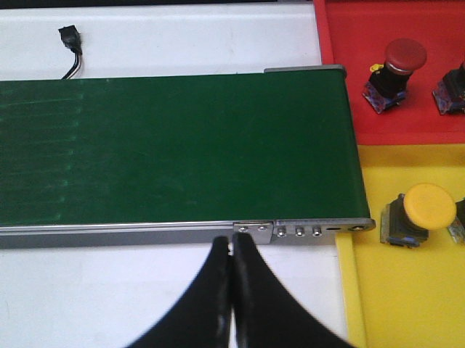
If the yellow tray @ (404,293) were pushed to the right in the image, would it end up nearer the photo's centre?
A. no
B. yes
A
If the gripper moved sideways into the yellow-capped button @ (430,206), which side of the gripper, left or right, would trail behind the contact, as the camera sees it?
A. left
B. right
A
